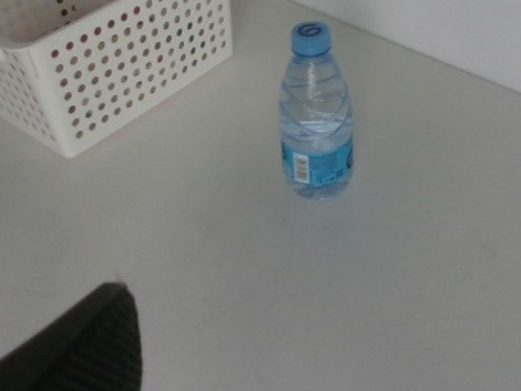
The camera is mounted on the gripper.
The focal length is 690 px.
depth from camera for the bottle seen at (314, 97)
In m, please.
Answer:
0.569 m
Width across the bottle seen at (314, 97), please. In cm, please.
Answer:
6.2 cm
